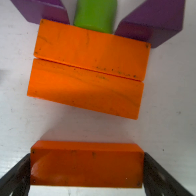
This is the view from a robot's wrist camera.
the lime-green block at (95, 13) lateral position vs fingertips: Right 5 millimetres
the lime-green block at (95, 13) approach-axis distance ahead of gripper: 42 millimetres
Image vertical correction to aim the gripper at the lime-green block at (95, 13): Up
